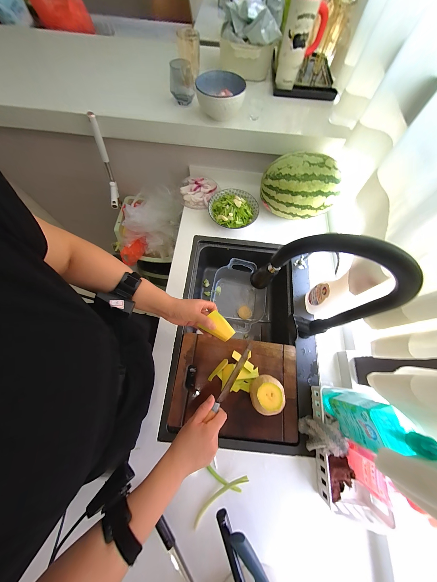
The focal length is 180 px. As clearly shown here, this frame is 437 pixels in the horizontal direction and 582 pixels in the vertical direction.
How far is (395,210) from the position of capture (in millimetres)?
383

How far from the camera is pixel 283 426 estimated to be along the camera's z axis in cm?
51.6

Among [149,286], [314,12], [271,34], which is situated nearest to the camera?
[149,286]

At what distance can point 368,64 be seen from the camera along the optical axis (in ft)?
1.828

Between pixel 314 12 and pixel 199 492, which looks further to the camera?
pixel 314 12

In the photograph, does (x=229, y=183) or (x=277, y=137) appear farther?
(x=229, y=183)

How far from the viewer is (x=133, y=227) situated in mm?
928

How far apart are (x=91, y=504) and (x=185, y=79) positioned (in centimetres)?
122.2

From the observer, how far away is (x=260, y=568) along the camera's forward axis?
0.359m

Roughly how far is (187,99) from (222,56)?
24.7 cm

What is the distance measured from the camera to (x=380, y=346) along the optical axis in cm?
36.7

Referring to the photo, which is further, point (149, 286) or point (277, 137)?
point (277, 137)

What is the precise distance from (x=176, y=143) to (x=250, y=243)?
0.481 meters

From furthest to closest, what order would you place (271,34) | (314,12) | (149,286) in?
(271,34)
(314,12)
(149,286)

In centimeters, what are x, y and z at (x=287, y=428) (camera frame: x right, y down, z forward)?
(19.3, 38.5, 51.6)

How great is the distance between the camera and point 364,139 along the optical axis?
567 millimetres

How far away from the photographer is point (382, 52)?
1.731ft

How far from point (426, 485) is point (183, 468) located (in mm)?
360

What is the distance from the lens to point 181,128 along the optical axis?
66.9 cm

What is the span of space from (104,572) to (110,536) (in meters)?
0.029

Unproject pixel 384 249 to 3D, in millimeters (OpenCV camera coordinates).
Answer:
(213, -53, 236)

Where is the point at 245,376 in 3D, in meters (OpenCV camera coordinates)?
(0.078, 0.252, 0.544)

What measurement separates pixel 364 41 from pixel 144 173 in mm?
860
